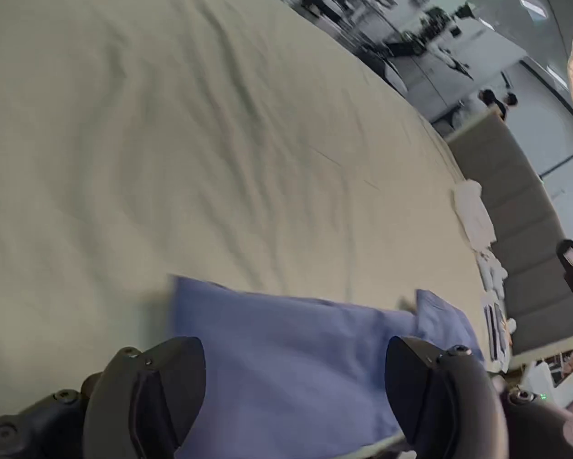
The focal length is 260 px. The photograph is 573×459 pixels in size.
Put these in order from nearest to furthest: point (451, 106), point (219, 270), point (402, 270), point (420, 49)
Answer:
point (219, 270)
point (402, 270)
point (420, 49)
point (451, 106)

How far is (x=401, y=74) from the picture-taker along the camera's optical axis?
3.27m

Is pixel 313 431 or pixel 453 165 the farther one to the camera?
pixel 453 165

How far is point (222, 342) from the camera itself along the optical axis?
0.529 ft

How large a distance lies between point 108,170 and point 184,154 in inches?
2.78

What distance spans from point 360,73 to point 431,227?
573 mm

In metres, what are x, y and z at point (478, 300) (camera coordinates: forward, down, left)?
(0.555, 0.196, -0.516)

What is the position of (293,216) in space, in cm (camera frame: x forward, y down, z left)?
(26.6, -1.4, -0.7)

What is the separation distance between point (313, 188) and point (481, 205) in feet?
2.56

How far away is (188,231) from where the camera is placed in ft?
0.63

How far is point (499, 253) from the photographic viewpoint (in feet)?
2.77

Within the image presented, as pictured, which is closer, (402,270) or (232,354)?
(232,354)

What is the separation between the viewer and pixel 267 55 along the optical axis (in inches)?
15.61

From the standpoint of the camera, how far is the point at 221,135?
252 mm

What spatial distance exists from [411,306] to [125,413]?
14.61 inches

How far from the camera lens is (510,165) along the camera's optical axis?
867mm

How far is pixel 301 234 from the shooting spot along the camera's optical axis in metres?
0.26

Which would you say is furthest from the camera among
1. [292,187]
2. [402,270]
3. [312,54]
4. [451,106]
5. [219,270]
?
[451,106]

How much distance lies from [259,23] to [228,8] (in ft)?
0.26

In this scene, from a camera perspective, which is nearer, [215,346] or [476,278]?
[215,346]

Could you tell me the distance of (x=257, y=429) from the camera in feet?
0.48

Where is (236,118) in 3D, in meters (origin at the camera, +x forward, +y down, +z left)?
(0.276, -0.127, 0.059)

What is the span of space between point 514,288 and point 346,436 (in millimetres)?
1033
